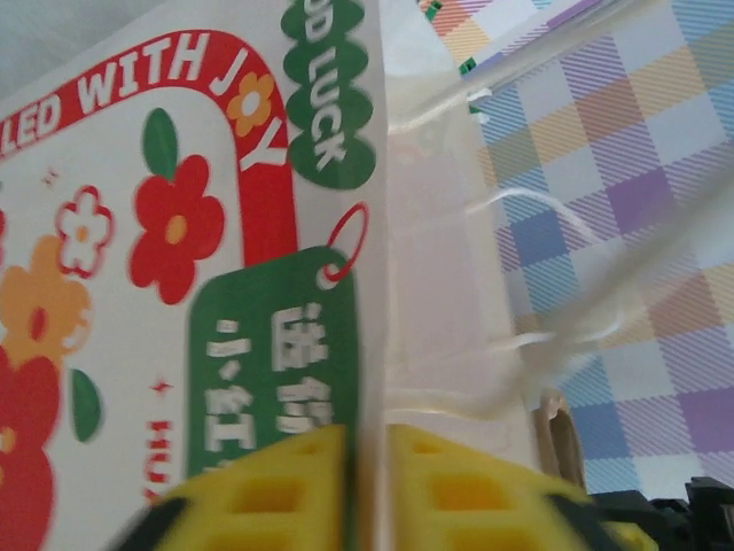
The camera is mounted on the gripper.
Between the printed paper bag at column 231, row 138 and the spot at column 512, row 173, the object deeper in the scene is the spot at column 512, row 173.
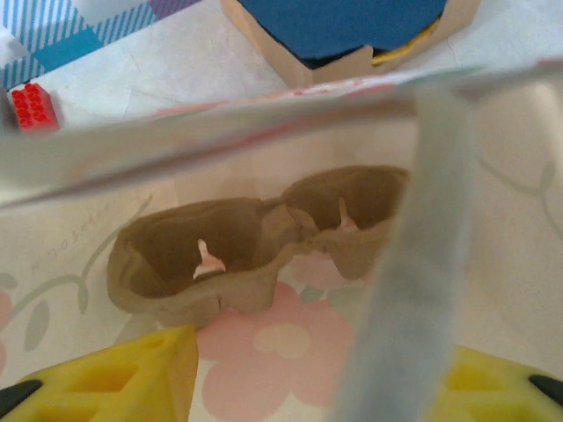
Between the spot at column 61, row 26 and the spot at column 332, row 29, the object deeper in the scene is the spot at column 61, row 26.
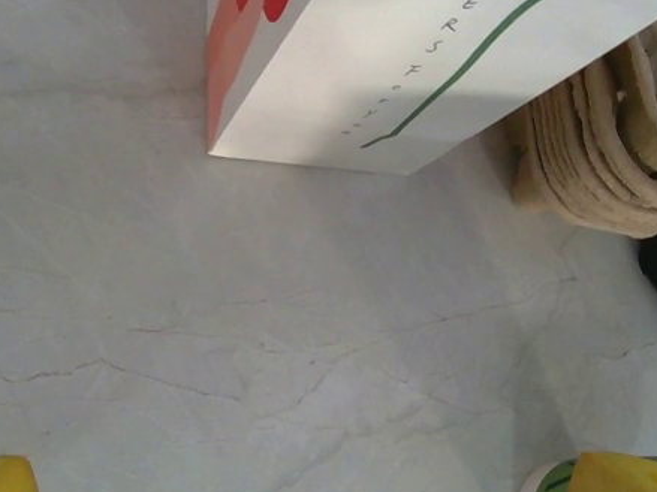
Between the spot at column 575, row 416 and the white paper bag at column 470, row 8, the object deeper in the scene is the spot at column 575, row 416.
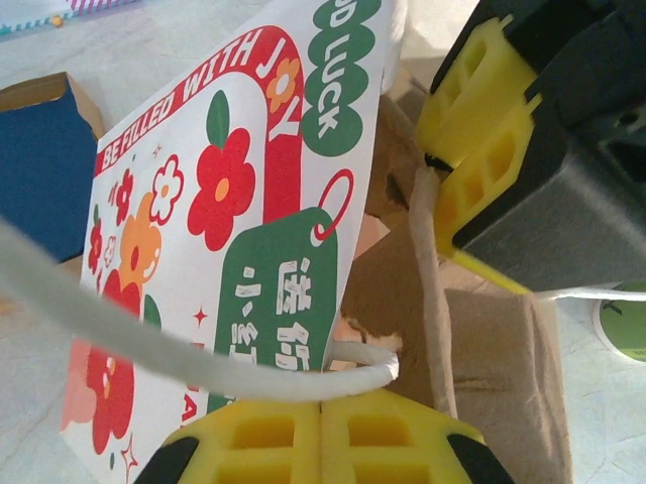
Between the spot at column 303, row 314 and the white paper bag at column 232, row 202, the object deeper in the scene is the white paper bag at column 232, row 202.
